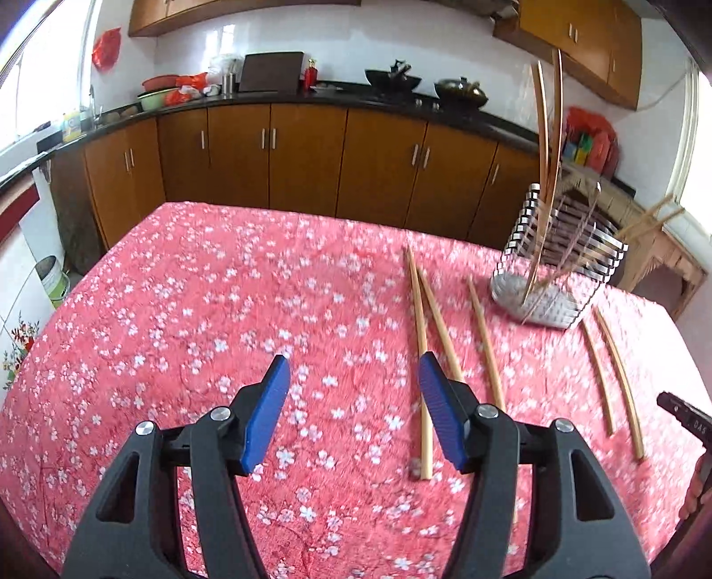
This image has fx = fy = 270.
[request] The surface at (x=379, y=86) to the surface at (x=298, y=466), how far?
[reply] Straight-line distance, the surface at (x=379, y=86) to the surface at (x=298, y=466): 156.0 centimetres.
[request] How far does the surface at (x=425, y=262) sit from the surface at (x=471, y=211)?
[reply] The 3D distance between the surface at (x=471, y=211) and the surface at (x=425, y=262) comes to 122.9 centimetres.
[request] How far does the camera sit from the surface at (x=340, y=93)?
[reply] The estimated depth of the surface at (x=340, y=93) from the camera is 124.4 centimetres.
